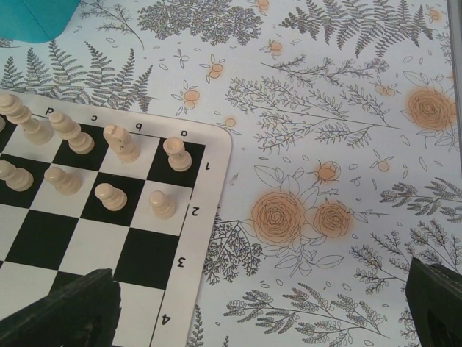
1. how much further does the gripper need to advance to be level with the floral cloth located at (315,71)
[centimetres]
23.4 centimetres
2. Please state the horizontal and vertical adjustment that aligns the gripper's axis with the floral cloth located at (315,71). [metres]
0.040 metres right, then 0.032 metres up
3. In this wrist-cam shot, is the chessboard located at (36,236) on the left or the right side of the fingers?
left
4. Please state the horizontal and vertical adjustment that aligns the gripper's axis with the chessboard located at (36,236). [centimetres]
16.4 centimetres left, then 6.2 centimetres down
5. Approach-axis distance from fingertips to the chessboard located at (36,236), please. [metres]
0.103 metres
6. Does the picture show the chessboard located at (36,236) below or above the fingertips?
above
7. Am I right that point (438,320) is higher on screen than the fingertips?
no
